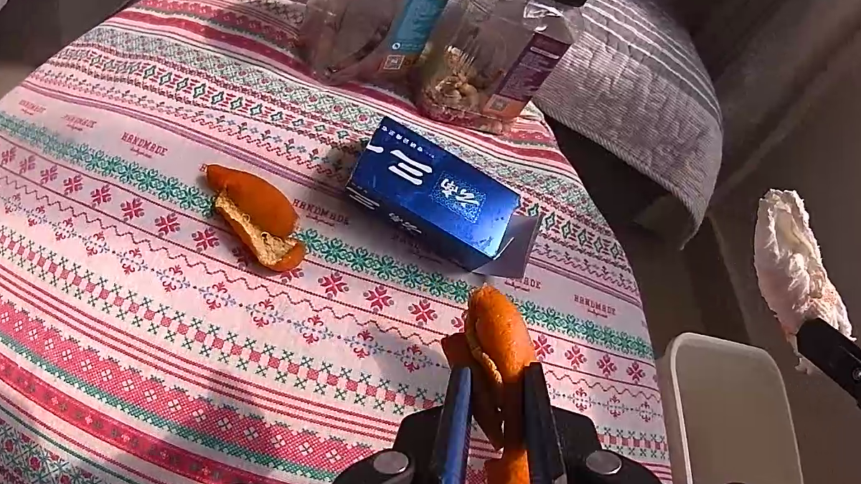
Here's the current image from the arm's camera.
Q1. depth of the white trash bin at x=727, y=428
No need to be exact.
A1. approx. 47 centimetres

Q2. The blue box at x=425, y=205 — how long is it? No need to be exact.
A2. approx. 11 centimetres

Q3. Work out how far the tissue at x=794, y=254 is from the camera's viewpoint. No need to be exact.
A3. approx. 16 centimetres

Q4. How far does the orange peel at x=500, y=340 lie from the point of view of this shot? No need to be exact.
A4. approx. 12 centimetres

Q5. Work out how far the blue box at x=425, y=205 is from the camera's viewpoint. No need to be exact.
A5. approx. 26 centimetres

